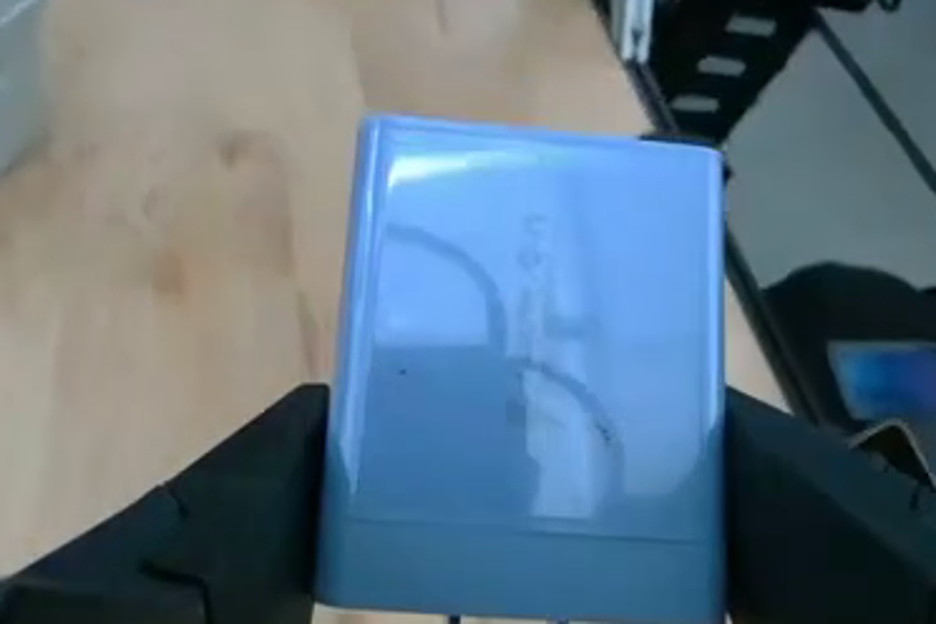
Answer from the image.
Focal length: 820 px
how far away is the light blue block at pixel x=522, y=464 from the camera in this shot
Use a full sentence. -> The light blue block at pixel x=522, y=464 appears at a camera distance of 9.0 cm.
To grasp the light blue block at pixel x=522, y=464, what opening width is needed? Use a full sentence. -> The light blue block at pixel x=522, y=464 is roughly 4.4 cm across.
